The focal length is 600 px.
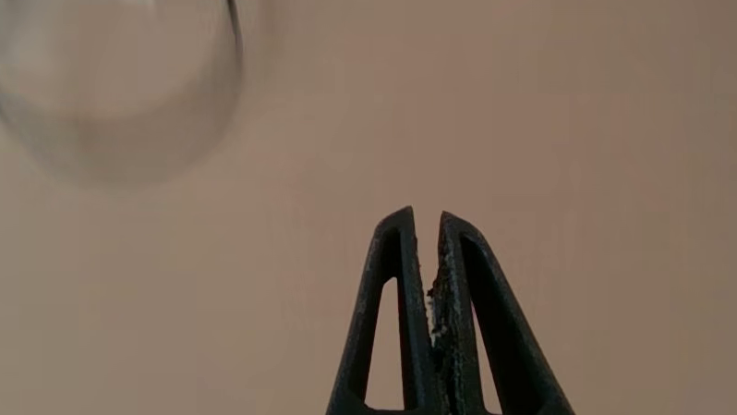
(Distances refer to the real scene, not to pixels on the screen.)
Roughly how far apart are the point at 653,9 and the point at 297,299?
12.23 inches

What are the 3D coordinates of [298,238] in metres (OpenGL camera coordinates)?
(-0.037, -0.017, -0.318)

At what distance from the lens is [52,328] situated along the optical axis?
293 millimetres

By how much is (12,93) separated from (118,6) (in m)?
0.09

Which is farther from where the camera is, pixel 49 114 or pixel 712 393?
pixel 49 114

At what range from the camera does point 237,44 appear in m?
0.39

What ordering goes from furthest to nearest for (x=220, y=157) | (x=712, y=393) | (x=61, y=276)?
1. (x=220, y=157)
2. (x=61, y=276)
3. (x=712, y=393)

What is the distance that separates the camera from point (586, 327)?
0.983 ft

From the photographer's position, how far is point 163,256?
0.31 meters

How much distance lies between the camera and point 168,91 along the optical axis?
0.37 meters

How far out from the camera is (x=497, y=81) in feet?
1.24

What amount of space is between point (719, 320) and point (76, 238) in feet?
1.11

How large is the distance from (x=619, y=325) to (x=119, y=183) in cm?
27.9

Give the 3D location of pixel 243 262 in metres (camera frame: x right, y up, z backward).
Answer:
(-0.065, -0.029, -0.311)

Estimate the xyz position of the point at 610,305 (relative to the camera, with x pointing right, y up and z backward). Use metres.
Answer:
(0.126, -0.051, -0.305)

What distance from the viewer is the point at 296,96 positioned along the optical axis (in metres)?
0.37

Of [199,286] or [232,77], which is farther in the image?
[232,77]

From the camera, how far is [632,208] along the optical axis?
1.086ft

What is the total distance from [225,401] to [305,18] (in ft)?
0.83

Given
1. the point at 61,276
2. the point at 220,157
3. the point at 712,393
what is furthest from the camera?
the point at 220,157

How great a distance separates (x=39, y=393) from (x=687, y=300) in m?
0.33

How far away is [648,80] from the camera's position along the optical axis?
14.83 inches

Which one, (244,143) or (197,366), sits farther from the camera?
(244,143)
